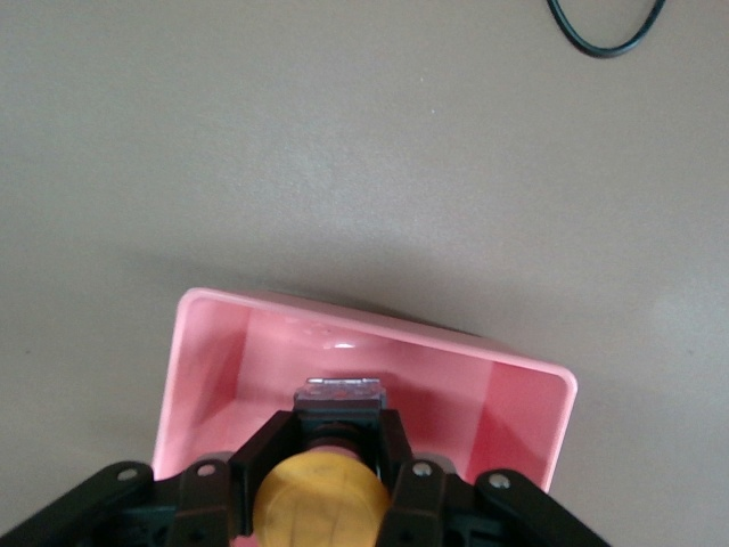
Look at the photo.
In camera coordinates, the yellow button at 319,501 has a depth of 0.118 m.
Pixel 212,392 sits 0.193 m from the camera.
Pixel 382,248 has a depth from the camera of 0.223 m.
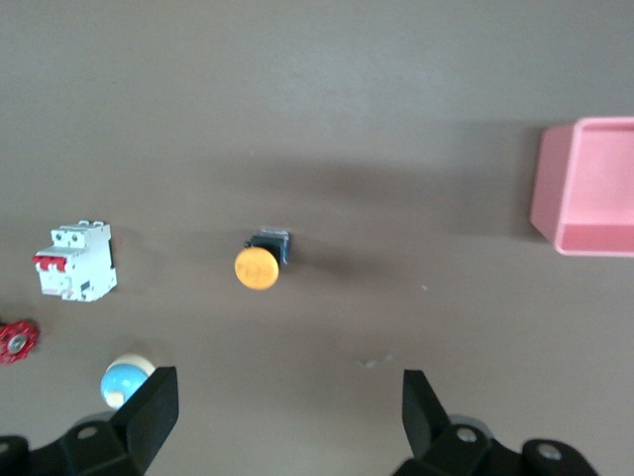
In camera coordinates, pixel 530,159 has a depth of 0.365 m.
The pink box at 589,187 sits 0.365 m from the camera.
Pixel 157,378 has a depth from the camera of 0.137 m.
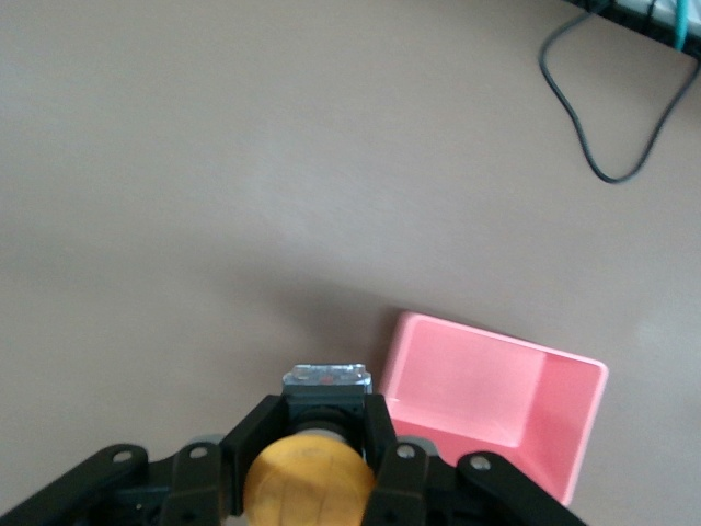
In camera coordinates, the yellow button at 308,482 has a depth of 0.118 m.
Pixel 547,77 sits 0.350 m from the camera.
Pixel 159,427 has a depth from the camera of 0.354 m.
